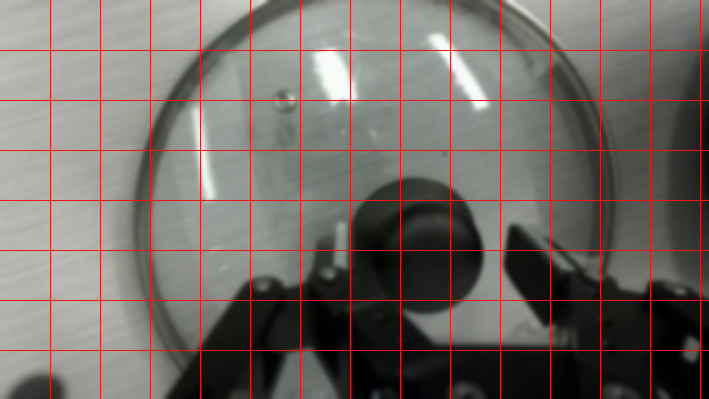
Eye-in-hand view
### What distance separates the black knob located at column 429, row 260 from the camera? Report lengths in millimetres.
161 millimetres.

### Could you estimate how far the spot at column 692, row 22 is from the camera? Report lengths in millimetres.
226 millimetres.

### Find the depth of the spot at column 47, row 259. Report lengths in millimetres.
193 millimetres.

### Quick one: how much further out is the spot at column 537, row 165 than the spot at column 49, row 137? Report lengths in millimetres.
42 millimetres.

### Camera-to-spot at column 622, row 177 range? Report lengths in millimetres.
236 millimetres.

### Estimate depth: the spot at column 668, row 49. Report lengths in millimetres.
227 millimetres.

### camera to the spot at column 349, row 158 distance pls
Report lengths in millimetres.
209 millimetres.

